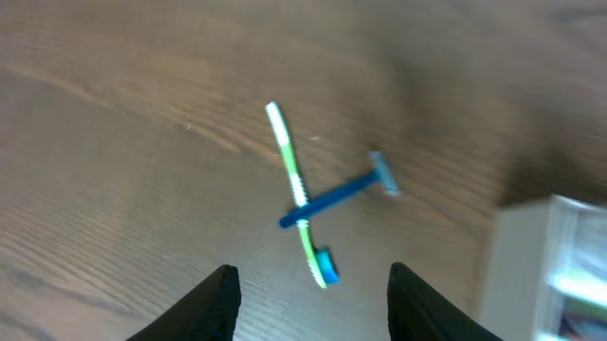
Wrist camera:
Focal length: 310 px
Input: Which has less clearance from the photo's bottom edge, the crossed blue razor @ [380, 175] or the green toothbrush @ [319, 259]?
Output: the green toothbrush
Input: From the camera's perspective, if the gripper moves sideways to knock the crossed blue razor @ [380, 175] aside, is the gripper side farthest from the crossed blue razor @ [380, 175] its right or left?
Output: left
